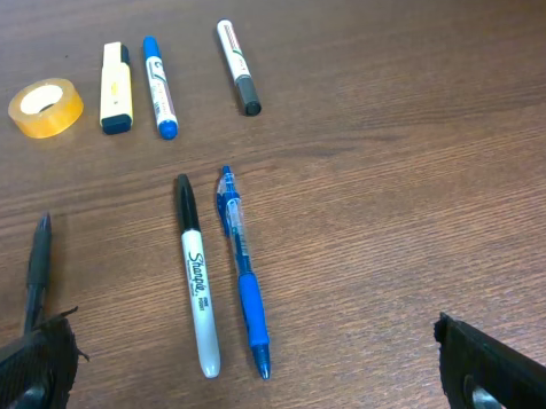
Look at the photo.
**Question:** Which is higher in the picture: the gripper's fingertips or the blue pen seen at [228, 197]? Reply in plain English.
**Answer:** In the picture, the blue pen seen at [228, 197] appears higher than the gripper's fingertips.

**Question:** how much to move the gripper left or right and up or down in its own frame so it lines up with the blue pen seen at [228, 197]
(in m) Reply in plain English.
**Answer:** To line the gripper up with the blue pen seen at [228, 197] in its own frame, it should move 0.022 m left and 0.031 m down.

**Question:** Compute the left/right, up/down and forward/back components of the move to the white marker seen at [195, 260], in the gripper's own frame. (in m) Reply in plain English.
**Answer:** In the gripper's own frame, the offset from the fingertips to the white marker seen at [195, 260] is 0.038 m left, 0.053 m down and 0.114 m forward.

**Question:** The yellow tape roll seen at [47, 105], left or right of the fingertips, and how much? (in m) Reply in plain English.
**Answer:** The left-right offset of the yellow tape roll seen at [47, 105] with respect to the end effector is 0.179 m left.

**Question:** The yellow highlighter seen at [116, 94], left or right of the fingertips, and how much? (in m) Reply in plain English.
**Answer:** The left-right offset of the yellow highlighter seen at [116, 94] with respect to the end effector is 0.123 m left.

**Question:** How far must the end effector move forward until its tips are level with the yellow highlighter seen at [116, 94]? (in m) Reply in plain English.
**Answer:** The along-axis distance from the fingertips to the yellow highlighter seen at [116, 94] works out to 0.252 m.

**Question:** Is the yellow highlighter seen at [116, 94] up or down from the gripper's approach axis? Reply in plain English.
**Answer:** To aim directly at the yellow highlighter seen at [116, 94], the end effector must shift, in its own frame, up.

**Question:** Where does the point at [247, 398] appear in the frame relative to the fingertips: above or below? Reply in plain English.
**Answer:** In the frame, the point at [247, 398] is below the fingertips.

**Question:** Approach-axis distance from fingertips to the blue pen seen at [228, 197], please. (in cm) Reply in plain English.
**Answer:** The fingertips would draw level with the blue pen seen at [228, 197] after a forward move of 15.7 cm.

